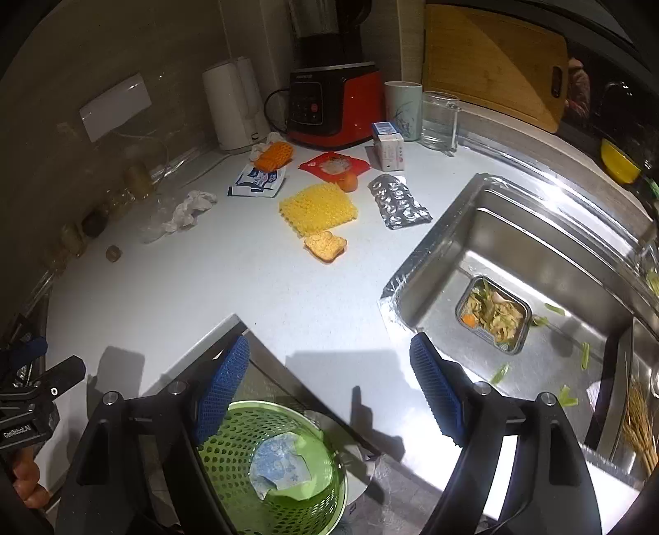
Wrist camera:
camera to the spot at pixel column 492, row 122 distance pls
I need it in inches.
About 15.8 in.
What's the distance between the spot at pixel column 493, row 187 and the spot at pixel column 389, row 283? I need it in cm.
Just about 34.4 cm.
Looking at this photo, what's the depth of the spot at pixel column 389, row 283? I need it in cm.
Its depth is about 27.3 cm.
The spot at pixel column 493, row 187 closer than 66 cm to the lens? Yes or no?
Yes
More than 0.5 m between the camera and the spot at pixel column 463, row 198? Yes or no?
No
